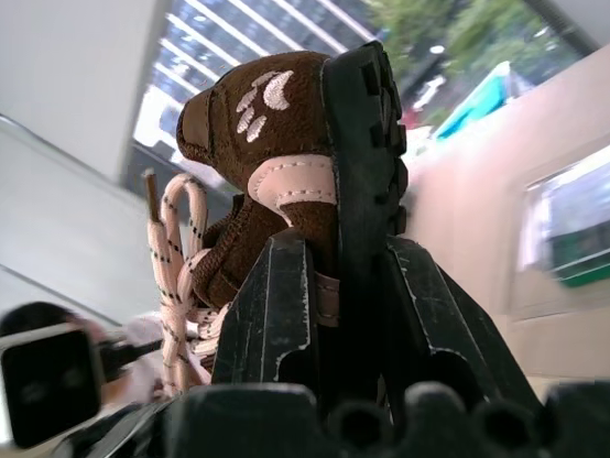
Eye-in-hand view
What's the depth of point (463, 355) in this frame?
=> 6.2 centimetres
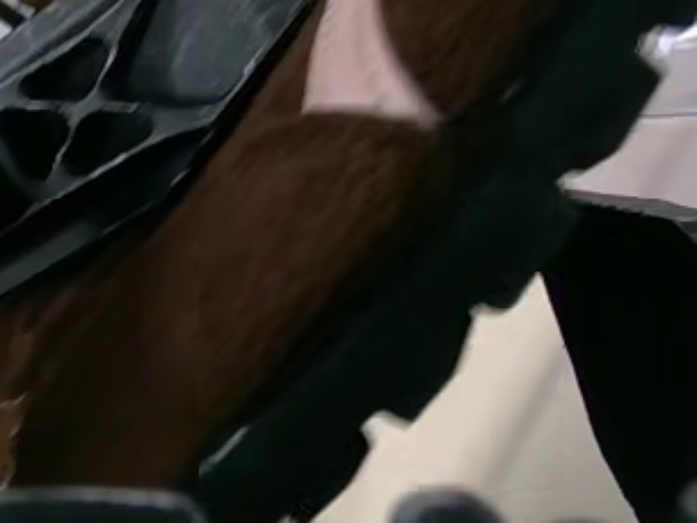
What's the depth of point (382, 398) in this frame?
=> 7.7 centimetres
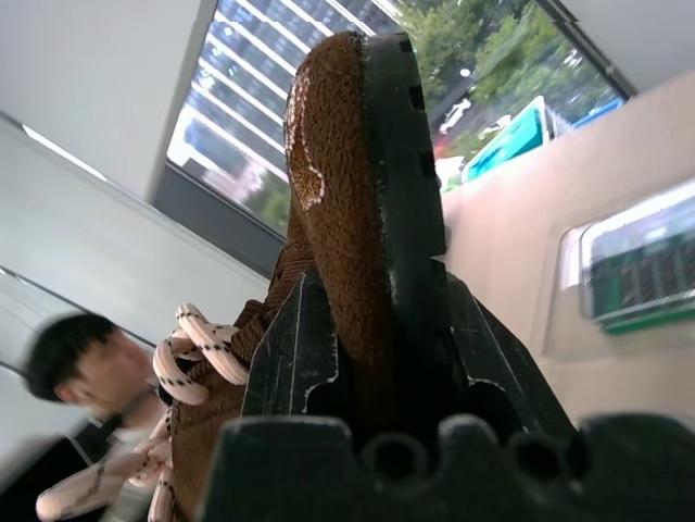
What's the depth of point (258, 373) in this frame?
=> 6.4 centimetres
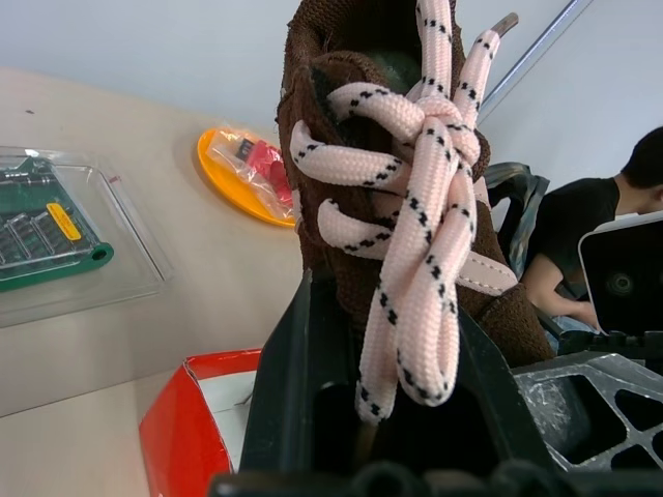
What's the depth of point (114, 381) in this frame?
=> 27.5 centimetres
